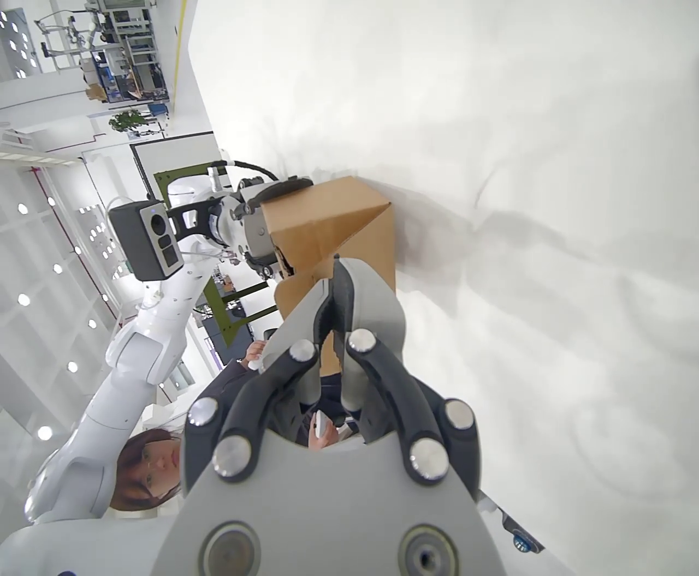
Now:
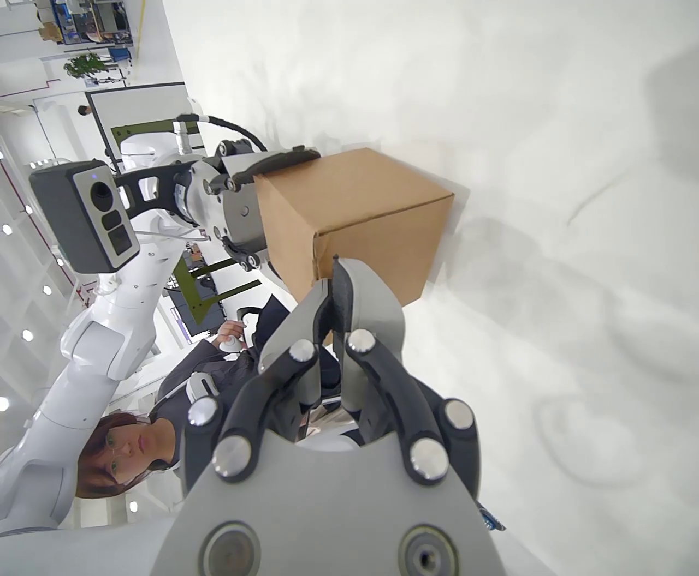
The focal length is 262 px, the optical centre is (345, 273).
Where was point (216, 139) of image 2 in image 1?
[238, 178]
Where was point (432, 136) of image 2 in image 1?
[389, 162]
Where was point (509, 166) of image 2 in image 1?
[438, 178]
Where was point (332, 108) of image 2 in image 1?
[322, 148]
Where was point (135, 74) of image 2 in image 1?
[171, 126]
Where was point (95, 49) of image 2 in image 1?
[136, 106]
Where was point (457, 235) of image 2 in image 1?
[416, 235]
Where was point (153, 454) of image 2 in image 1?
hidden
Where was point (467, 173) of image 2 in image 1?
[414, 187]
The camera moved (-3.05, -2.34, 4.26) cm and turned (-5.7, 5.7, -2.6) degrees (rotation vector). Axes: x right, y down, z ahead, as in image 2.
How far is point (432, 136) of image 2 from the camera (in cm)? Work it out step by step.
Same point in image 1: (389, 162)
Lens distortion: small
Without the rotation = (389, 162) rotated by (5.7, -5.7, 2.6) degrees = (370, 133)
Shift in x = 370 - 432 = -62 px
Pixels from centre = 370 - 345 = 25 px
Depth = (focal length * move right - pixels from centre * move ahead) / shift = (262 * (-3.05) - 25 * 4.26) / (-62) = (-799.1 - 106.5) / (-62) = -905.6 / (-62) = 14.6 cm
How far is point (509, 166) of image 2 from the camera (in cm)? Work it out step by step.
Same point in image 1: (438, 178)
Lens distortion: too large to triangulate
Depth ≈ 11.6 cm
